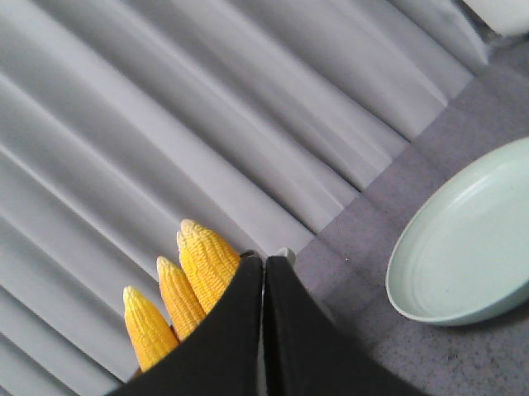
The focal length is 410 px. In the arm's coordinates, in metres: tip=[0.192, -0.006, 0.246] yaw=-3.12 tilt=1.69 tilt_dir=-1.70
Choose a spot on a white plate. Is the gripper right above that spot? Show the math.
White plate: pixel (458, 268)
Going straight down, the gripper lands: below the image
Gap right in the image ≈ 0.046 m
Gap up in the image ≈ 0.227 m
Image right, in the arm's axes = (cos(yaw), sin(yaw)) = (cos(-3.12), sin(-3.12)) = (-1.000, -0.022)
Image up, in the arm's axes = (-sin(yaw), cos(yaw)) = (0.022, -1.000)
Move = gap right × image right + gap up × image up = 0.046 × (-1.000, -0.022) + 0.227 × (0.022, -1.000) = (-0.041, -0.228) m
Target = tip + move = (0.192, -0.006) + (-0.041, -0.228) = (0.151, -0.234) m
Length of the move = √((-0.041)² + (-0.228)²) = 0.232 m
Lined up (within 0.02 m)? 0.232 ≥ 0.02, so no
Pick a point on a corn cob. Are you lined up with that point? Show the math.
Corn cob: pixel (153, 340)
Going straight down, the gripper lands: below the image
Gap right in the image ≈ -0.245 m
Gap up in the image ≈ 0.329 m
Image right, in the arm's axes = (cos(yaw), sin(yaw)) = (cos(-3.12), sin(-3.12)) = (-1.000, -0.022)
Image up, in the arm's axes = (-sin(yaw), cos(yaw)) = (0.022, -1.000)
Move = gap right × image right + gap up × image up = -0.245 × (-1.000, -0.022) + 0.329 × (0.022, -1.000) = (0.252, -0.324) m
Target = tip + move = (0.192, -0.006) + (0.252, -0.324) = (0.444, -0.330) m
Length of the move = √(0.252² + (-0.324)²) = 0.410 m
Lined up (within 0.02 m)? 0.410 ≥ 0.02, so no
